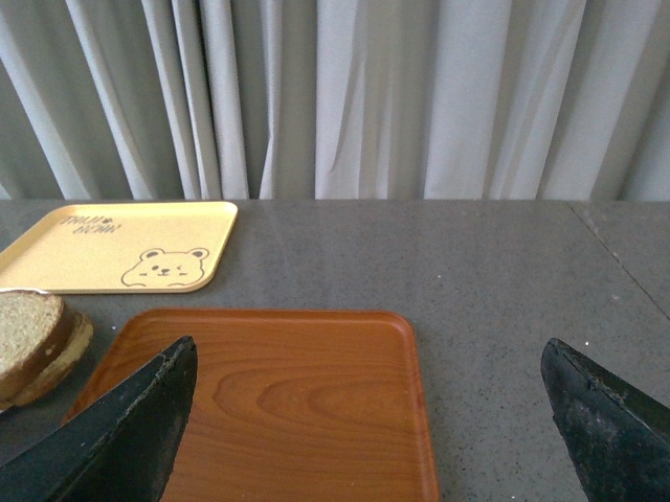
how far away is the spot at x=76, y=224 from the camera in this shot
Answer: Approx. 0.651 metres.
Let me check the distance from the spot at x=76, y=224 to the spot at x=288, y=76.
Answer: Approx. 0.402 metres.
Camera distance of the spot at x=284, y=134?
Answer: Approx. 0.658 metres.
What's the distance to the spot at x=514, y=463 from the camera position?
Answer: Approx. 0.325 metres.
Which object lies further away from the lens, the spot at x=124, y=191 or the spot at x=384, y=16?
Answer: The spot at x=124, y=191.
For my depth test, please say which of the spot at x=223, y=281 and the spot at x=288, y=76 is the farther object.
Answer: The spot at x=288, y=76.
